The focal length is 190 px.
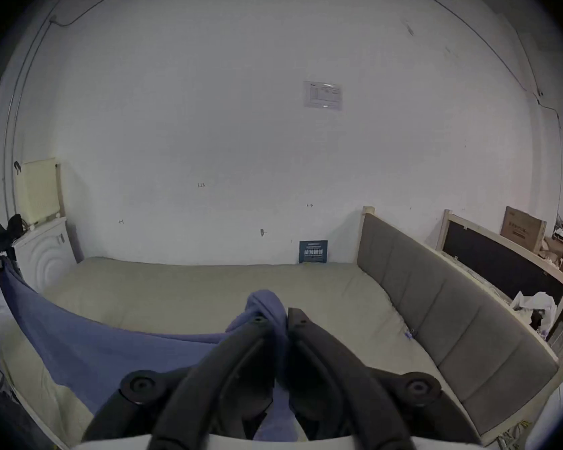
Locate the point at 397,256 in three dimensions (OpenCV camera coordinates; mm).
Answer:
(486, 130, 697)

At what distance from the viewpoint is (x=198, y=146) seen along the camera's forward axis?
91.9 centimetres

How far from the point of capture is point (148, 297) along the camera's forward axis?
721 millimetres

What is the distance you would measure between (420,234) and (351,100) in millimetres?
1069

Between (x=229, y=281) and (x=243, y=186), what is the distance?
507 millimetres

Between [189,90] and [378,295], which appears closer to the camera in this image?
[378,295]

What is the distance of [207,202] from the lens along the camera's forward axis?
1.014m

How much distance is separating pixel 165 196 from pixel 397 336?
4.292 ft

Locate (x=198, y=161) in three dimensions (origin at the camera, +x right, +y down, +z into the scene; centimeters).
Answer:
(-45.6, -34.6, 94.2)

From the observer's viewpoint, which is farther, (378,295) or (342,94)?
(342,94)

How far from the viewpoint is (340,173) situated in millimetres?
1023

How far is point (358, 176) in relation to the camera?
40.67 inches

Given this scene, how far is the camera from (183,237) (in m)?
1.059

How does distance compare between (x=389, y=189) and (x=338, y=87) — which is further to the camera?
(x=389, y=189)

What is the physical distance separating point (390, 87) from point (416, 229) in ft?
3.302

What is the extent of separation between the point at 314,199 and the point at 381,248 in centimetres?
45.1

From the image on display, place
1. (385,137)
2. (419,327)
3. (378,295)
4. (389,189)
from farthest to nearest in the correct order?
(389,189)
(385,137)
(378,295)
(419,327)

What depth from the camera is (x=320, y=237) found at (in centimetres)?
113.2

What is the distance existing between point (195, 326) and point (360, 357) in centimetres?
58.9

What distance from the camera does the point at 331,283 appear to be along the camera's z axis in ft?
2.915

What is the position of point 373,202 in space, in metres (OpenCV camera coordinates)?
(0.568, -0.139, 1.088)

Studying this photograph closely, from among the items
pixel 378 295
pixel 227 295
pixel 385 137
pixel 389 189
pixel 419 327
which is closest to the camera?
pixel 419 327

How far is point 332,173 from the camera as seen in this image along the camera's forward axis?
3.346ft
